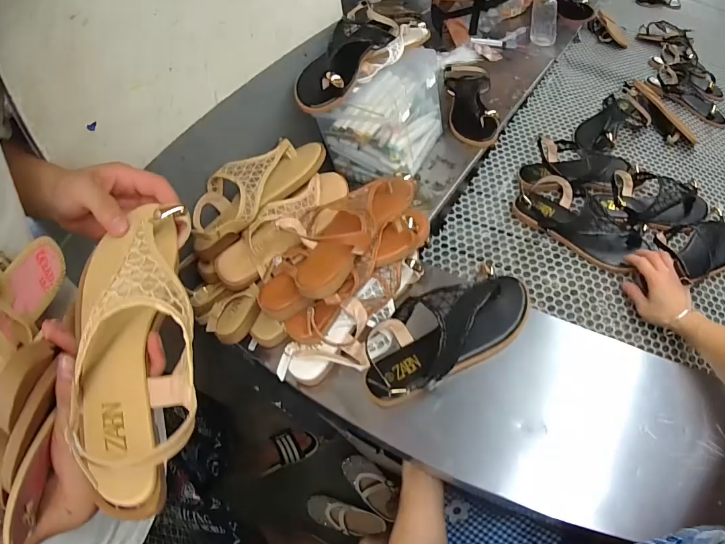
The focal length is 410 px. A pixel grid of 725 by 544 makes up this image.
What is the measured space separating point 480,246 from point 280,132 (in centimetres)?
36.0

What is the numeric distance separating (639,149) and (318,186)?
615 mm

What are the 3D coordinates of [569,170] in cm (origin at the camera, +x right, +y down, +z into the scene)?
(35.2, -17.4, 62.8)

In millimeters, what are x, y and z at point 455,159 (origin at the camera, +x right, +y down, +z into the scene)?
(158, -196, 690)

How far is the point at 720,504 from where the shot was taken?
27.9 cm

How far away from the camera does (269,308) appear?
50.0 centimetres

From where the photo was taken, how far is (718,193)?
0.546m

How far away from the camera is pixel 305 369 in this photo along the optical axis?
19.69 inches

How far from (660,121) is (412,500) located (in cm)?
83.7

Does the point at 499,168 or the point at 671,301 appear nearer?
the point at 671,301

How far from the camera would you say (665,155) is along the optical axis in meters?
0.625

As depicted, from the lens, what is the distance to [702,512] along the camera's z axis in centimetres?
28.5

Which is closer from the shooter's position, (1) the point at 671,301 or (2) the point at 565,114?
(1) the point at 671,301

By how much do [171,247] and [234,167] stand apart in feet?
0.888

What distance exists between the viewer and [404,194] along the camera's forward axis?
0.554 m

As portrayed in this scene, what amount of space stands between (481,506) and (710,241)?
0.526m

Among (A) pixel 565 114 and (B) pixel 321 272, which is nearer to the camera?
(B) pixel 321 272

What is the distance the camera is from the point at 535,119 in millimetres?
751

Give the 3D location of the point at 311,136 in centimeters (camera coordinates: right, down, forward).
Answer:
(-9.2, -22.0, 65.7)

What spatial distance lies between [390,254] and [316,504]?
89.2cm

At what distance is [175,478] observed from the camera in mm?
487
